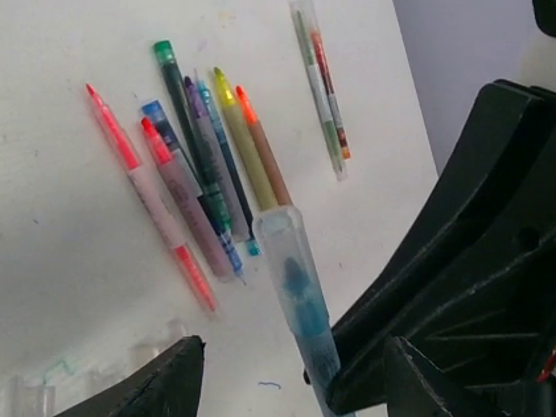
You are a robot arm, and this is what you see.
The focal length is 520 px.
| distance camera to the point at [514, 20] (centimeters) | 62 |
| the point at [251, 412] distance from viewpoint (centimeters) | 32 |
| real distance the point at [340, 347] to the point at [155, 338] (centimeters) | 14 |
| depth reading for the point at [326, 231] (centimeters) | 43 |
